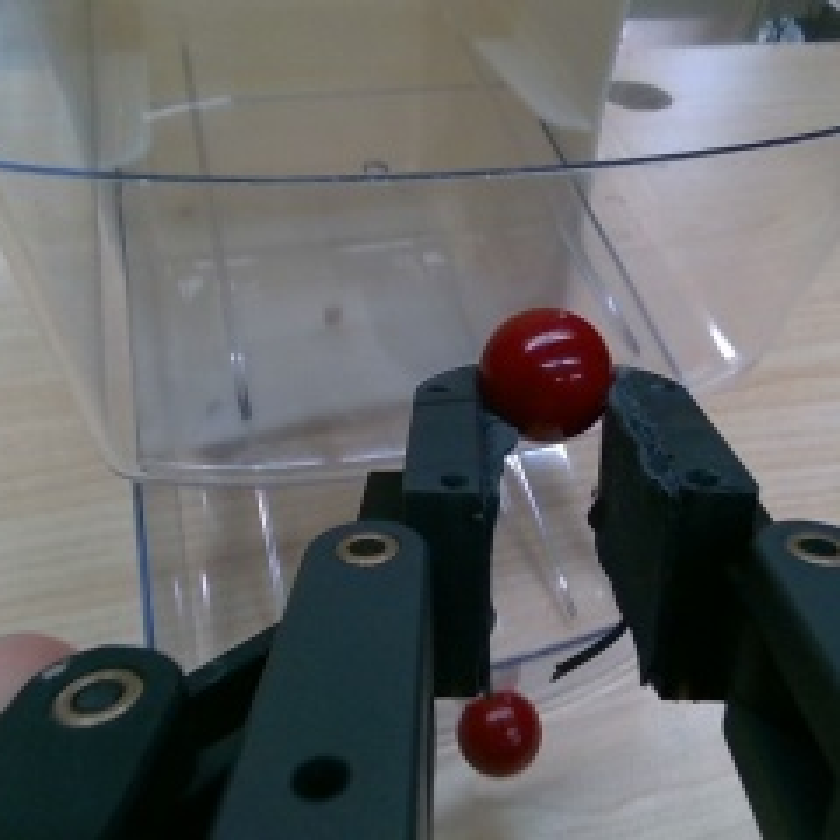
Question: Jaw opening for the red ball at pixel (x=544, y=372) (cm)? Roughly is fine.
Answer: Width-wise, the red ball at pixel (x=544, y=372) comes in at 2 centimeters.

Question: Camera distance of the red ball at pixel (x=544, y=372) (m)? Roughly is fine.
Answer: Looking through the camera, the red ball at pixel (x=544, y=372) is about 0.10 meters away.

